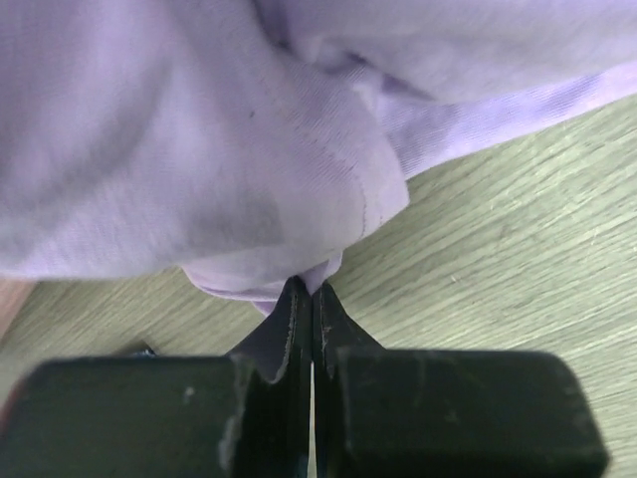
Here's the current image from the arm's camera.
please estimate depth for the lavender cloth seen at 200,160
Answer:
0.114m, roughly.
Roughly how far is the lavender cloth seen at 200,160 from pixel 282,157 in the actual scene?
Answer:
0.024m or so.
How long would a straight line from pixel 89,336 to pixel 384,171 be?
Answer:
About 0.182m apart.
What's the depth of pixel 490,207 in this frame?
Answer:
The depth is 0.123m.
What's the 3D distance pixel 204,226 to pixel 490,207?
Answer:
It comes to 0.089m.
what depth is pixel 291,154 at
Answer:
Close to 0.111m.
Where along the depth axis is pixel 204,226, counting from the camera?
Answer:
Its depth is about 0.118m.
